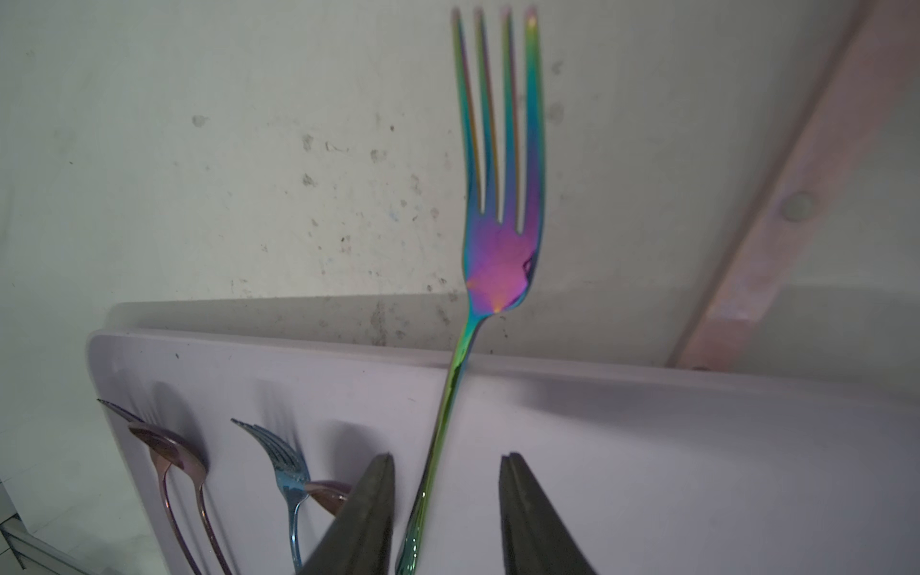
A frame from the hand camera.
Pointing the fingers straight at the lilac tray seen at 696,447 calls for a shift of 7.6 centimetres to the right and 0.2 centimetres up.
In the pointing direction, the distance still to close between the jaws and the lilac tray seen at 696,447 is 0.7 centimetres.
